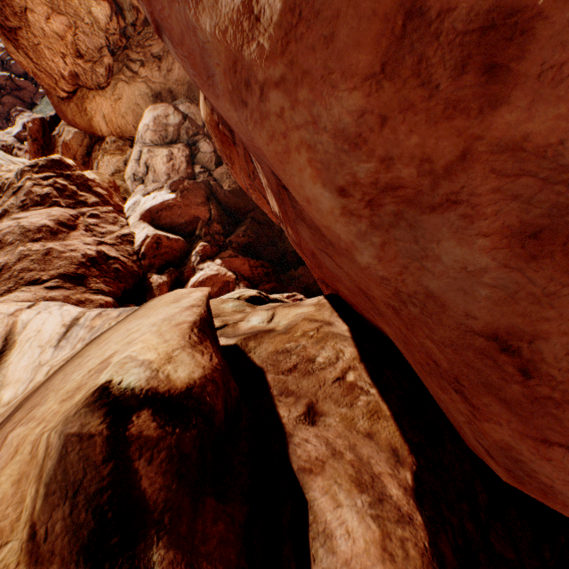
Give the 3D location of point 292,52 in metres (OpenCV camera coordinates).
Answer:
(0.07, -2.05, 2.51)

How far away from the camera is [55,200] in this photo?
20.0 metres

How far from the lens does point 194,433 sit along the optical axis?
10.5ft

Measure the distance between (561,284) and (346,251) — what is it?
2365 millimetres

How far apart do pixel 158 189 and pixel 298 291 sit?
49.2 feet

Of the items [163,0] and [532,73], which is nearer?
[532,73]

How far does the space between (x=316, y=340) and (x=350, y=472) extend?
8.91 feet

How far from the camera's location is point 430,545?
12.2 feet

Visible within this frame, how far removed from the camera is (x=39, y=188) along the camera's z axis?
65.2 feet

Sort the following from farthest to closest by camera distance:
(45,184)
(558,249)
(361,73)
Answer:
(45,184)
(558,249)
(361,73)

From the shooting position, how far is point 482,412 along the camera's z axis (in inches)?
135

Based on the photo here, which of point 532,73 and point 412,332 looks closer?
point 532,73

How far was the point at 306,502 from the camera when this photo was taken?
412cm

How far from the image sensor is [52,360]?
5.57m

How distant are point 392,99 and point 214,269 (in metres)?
19.1

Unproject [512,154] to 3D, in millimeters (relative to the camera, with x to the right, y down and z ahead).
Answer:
(1761, -1006, 2197)

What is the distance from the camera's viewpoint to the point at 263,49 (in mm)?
2666

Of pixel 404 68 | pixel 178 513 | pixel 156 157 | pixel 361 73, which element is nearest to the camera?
pixel 404 68

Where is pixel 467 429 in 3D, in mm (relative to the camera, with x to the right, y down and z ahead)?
(2532, 2015, 3943)

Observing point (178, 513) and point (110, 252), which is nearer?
point (178, 513)

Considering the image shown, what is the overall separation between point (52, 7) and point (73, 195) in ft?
61.2

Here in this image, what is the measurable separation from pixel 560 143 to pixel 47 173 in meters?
27.6

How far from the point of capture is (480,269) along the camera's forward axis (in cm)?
288
